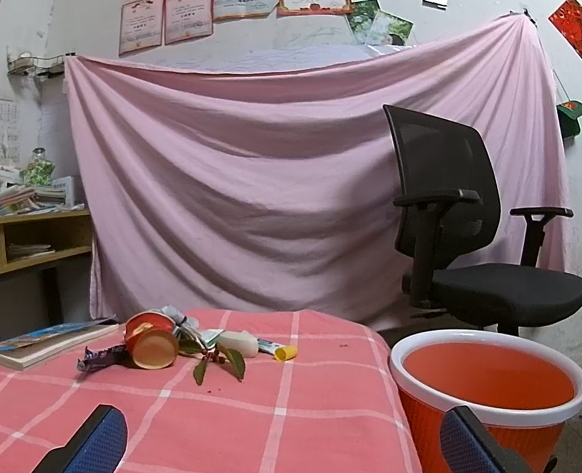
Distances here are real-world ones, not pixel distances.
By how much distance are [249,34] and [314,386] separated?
1.337m

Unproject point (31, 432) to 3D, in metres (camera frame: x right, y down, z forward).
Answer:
(-0.219, 0.153, 0.222)

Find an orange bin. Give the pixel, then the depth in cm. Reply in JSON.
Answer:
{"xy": [490, 410], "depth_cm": 28.9}

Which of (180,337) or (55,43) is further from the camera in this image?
(55,43)

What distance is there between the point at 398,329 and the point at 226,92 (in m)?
1.044

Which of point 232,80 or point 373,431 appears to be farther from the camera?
point 232,80

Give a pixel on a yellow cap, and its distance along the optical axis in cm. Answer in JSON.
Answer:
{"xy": [286, 353], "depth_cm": 39.8}

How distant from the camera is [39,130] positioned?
133.9cm

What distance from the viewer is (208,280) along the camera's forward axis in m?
1.257

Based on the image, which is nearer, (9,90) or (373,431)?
(373,431)

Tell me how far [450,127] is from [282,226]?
672mm

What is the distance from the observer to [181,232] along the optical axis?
123.9 cm

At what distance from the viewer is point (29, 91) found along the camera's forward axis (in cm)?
125.5

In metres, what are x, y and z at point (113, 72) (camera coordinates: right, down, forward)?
(-0.666, -0.661, 1.229)

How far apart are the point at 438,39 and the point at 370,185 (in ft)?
2.256

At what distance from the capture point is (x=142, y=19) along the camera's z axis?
129.5 centimetres

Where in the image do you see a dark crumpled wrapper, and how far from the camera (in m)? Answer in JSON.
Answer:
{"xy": [99, 358], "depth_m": 0.338}

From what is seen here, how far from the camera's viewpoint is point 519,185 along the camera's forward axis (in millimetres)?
1189

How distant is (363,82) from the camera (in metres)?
1.228

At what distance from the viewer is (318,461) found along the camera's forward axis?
21.8cm

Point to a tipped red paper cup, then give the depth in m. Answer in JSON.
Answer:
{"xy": [150, 342], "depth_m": 0.348}
